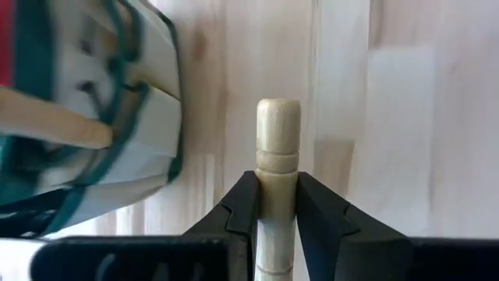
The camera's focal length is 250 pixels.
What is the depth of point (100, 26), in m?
0.158
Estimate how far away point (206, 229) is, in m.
0.061
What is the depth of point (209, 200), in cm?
24.2
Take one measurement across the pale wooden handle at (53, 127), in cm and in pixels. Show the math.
Real span ≈ 1.7 cm
Opposite edges: (51, 141), (57, 106)
Span in the image = √((57 − 51)² + (141 − 106)²) = 36 px
